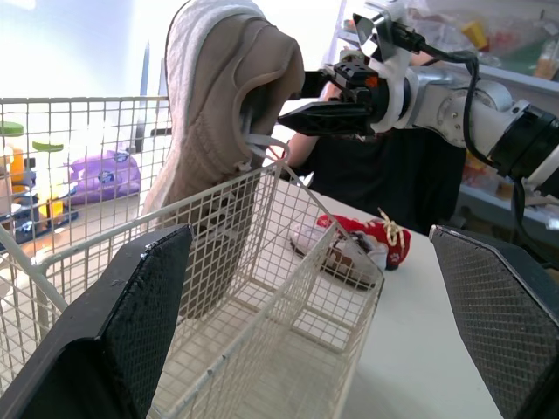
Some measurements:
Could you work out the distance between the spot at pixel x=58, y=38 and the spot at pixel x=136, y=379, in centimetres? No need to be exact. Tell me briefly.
Between the spot at pixel x=58, y=38 and the spot at pixel x=136, y=379, the distance is 95 centimetres.
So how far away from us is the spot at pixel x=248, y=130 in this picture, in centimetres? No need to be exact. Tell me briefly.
The camera is separated from the spot at pixel x=248, y=130 by 28 centimetres.
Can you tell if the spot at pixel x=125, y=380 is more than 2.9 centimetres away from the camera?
yes
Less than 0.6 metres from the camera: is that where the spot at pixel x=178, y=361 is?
yes
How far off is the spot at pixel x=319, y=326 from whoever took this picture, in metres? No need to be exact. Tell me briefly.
Relative to the camera, the spot at pixel x=319, y=326 sits at a depth of 0.40 metres.
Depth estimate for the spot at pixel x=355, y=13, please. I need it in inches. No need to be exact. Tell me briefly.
The depth of the spot at pixel x=355, y=13 is 11 inches.
